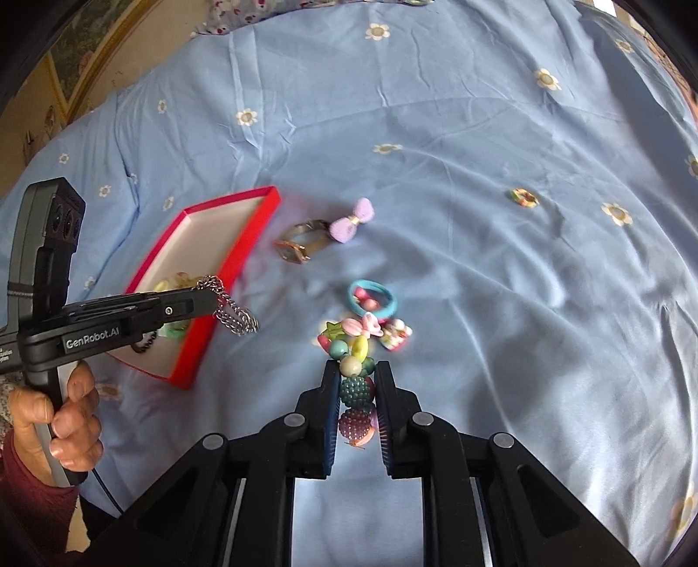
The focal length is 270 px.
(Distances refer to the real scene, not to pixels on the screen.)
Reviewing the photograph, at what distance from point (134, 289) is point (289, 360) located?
31.9 centimetres

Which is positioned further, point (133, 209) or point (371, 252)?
point (133, 209)

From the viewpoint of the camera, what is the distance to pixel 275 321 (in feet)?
0.732

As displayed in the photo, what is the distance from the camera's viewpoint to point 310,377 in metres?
0.178

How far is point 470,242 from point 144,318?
0.796 feet

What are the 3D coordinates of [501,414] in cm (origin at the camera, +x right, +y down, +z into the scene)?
(8.0, 6.3, 12.1)

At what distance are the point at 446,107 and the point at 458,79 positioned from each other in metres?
0.070

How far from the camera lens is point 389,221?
10.13 inches

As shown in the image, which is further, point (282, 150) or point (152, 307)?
point (282, 150)

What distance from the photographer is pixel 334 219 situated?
288 mm

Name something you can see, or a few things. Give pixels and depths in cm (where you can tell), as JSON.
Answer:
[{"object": "red box", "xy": [244, 253], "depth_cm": 28.9}, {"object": "colourful bead bracelet", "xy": [356, 375]}]

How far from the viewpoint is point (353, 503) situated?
11.3cm

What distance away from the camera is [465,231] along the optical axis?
22.1 centimetres

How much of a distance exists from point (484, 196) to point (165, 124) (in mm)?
783

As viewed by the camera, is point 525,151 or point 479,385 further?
point 525,151

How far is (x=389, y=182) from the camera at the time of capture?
298 mm

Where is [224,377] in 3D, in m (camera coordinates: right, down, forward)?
(-0.105, 0.063, 0.191)

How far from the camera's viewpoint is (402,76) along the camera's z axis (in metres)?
0.353
